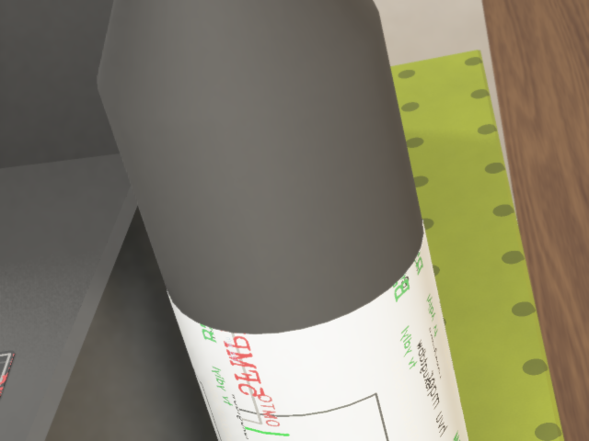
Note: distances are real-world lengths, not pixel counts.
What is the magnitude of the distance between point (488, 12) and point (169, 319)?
2.116 meters

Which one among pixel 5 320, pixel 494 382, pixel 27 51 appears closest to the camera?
pixel 494 382

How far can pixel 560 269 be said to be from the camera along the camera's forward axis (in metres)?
1.855

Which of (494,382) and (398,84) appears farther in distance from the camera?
(398,84)

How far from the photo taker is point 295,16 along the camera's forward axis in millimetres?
382

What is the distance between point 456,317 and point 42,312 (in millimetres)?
225

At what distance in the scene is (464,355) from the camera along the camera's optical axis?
24.96 inches

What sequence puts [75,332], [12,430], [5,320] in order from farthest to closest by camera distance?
[5,320], [12,430], [75,332]

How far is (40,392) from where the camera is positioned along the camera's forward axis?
67.7 cm

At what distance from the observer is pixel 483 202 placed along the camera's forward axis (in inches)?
28.83

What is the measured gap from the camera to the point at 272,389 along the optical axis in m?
0.437

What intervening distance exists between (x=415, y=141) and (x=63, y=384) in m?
0.432

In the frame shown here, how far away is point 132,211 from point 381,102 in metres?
0.109

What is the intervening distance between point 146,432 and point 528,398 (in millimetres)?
207

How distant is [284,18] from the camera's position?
14.98 inches

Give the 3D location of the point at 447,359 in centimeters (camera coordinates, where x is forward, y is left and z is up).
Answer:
(47.4, -5.3, -4.8)

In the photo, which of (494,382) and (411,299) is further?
(494,382)

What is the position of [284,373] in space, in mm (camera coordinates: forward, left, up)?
(432, 3, -48)

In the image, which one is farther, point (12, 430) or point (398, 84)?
point (398, 84)

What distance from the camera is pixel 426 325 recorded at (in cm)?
45.1

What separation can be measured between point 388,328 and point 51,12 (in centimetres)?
44.1

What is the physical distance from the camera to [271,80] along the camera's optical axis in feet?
1.245

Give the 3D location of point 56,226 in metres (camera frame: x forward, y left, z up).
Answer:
(0.804, 0.139, -0.004)
